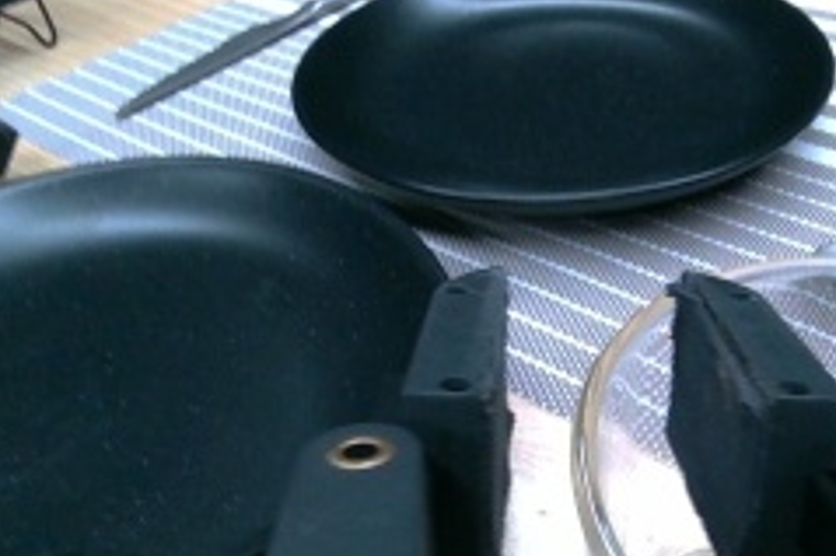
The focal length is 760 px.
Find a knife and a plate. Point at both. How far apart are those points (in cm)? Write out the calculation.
Knife: pixel (257, 40), depth ≈ 38.9 cm
Plate: pixel (571, 85), depth ≈ 31.9 cm
Difference across the image ≈ 16.4 cm
Depth difference = 38.9 − 31.9 = 7.0 cm
Straight-line distance = √(difference across the image² + depth difference²) = √(16.4² + 7.0²) = 17.8 cm
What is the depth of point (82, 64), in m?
0.388
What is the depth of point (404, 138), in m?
0.292
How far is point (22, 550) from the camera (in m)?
0.166
